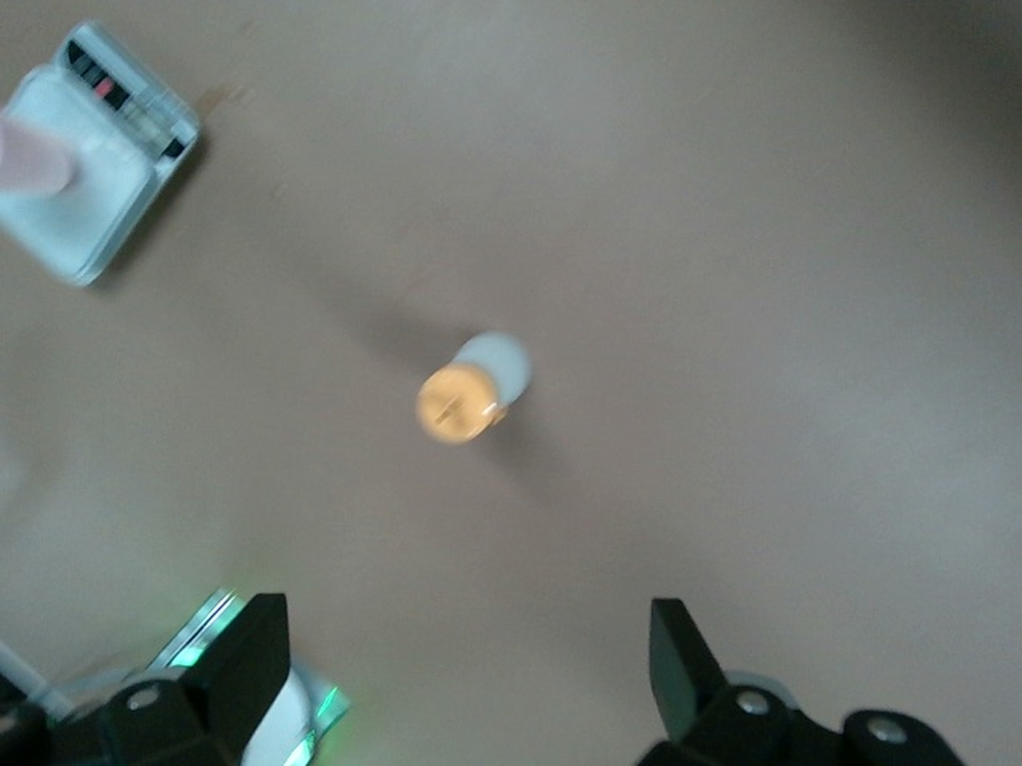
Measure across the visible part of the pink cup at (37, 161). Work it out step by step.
Actual size ≈ 5.3 cm
Edges: (37, 130), (37, 193)
Size in pixels = 193 − 130 = 63 px
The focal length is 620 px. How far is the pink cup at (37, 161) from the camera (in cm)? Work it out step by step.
Depth = focal length × actual size / size in pixels = 620 × 5.3 / 63 = 52.2 cm
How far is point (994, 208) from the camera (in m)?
0.514
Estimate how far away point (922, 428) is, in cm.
55.2
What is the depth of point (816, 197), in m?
0.528
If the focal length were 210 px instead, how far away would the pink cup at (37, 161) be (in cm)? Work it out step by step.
Depth = focal length × actual size / size in pixels = 210 × 5.3 / 63 = 17.7 cm
